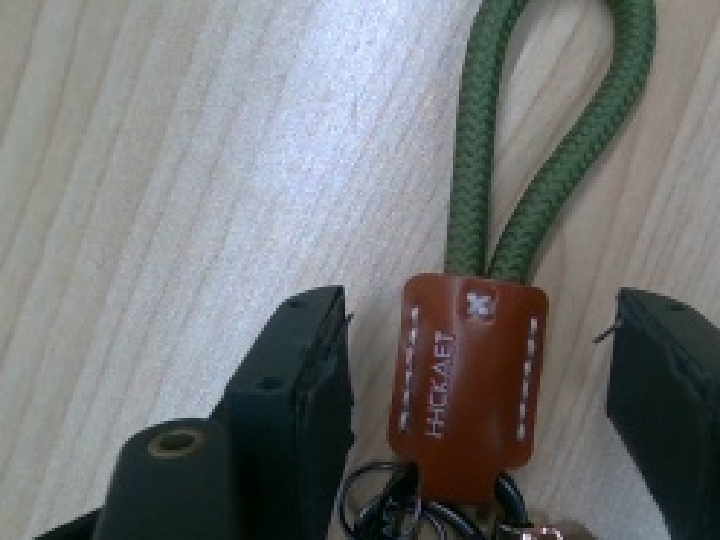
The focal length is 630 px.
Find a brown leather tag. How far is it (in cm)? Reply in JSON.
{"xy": [468, 361], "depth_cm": 11.1}
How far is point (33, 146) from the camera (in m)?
0.119
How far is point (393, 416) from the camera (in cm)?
11.5
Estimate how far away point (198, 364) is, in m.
0.121
